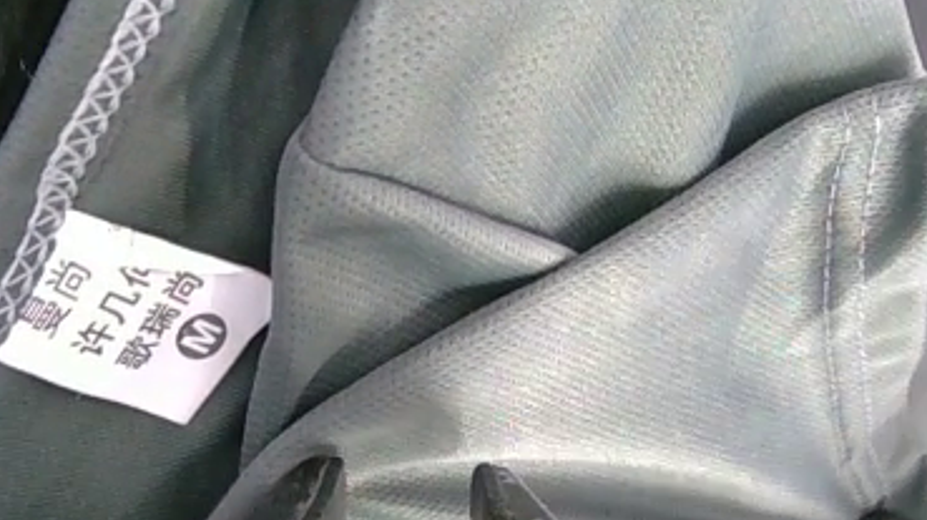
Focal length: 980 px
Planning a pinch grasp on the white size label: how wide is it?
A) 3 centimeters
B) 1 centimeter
A

